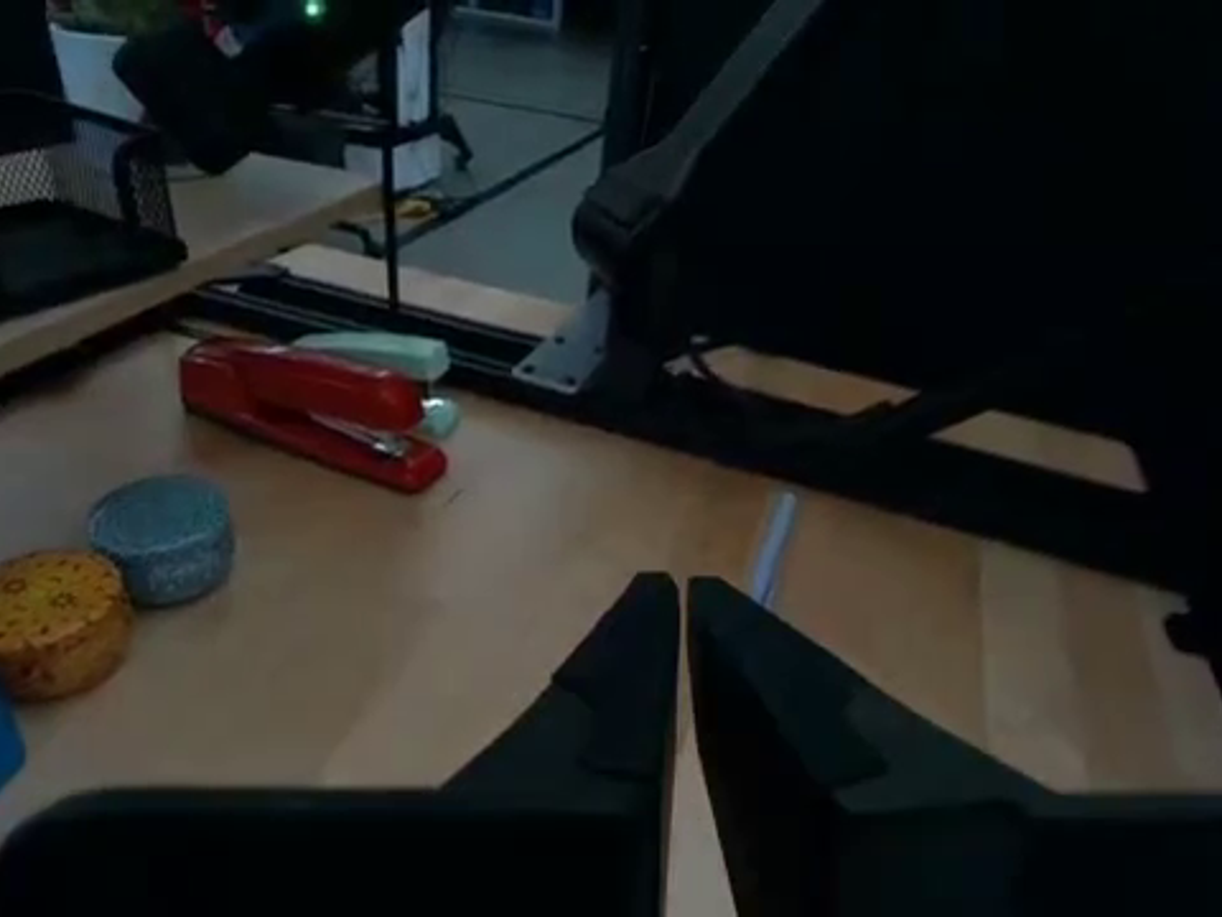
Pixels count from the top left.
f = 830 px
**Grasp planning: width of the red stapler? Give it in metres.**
about 0.063 m

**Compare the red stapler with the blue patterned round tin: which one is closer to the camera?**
the blue patterned round tin

